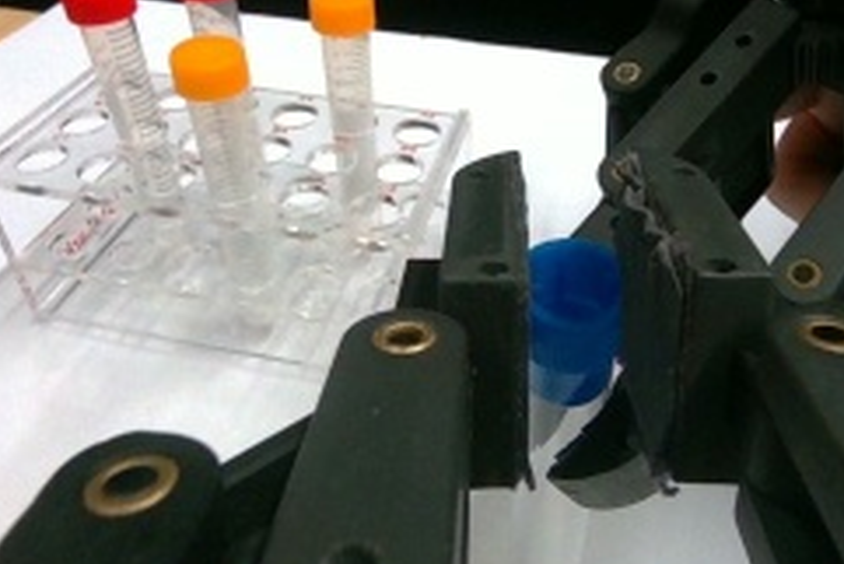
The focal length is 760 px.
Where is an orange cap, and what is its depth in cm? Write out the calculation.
Pixel: (208, 61)
Opposite edges: (173, 68), (246, 68)
Span in the image = 246 − 173 = 73 px
Real span ≈ 2.0 cm
Distance from the camera = focal length × real span / span in the image = 760 × 2.0 / 73 = 20.8 cm
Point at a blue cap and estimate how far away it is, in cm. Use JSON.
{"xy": [576, 267], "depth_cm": 10.6}
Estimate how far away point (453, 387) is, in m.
0.065
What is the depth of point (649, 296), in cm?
8.4
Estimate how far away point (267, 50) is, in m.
0.469
